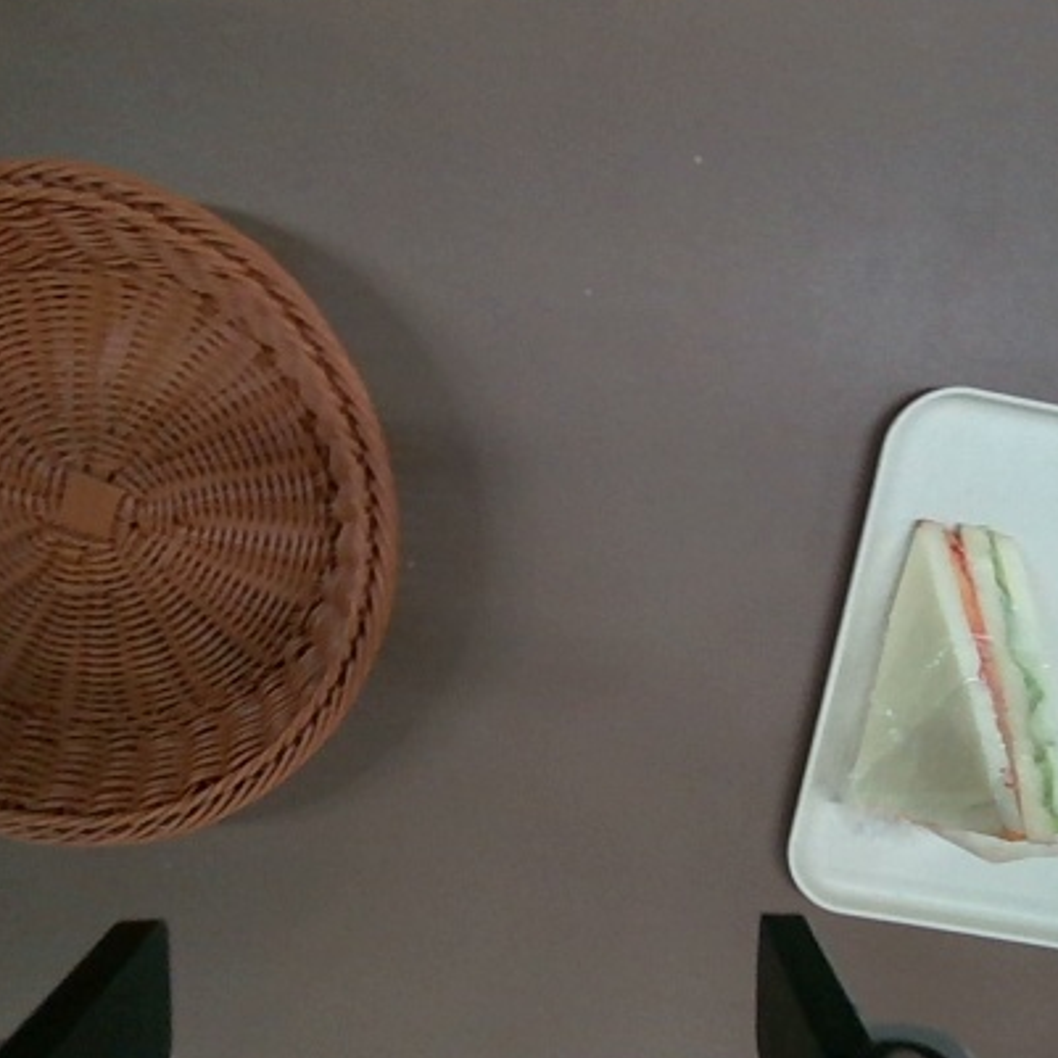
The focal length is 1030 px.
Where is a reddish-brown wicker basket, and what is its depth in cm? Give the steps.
Location: (48, 497)
Edge pixels: (77, 167), (77, 840)
Span in pixels = 840 − 167 = 673 px
Actual span ≈ 28.8 cm
Depth = focal length × actual span / span in pixels = 1030 × 28.8 / 673 = 44.1 cm
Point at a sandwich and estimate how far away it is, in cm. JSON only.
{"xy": [974, 721], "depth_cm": 41.9}
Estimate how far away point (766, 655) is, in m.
0.499
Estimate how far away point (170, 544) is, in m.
0.470
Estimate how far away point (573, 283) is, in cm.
46.5
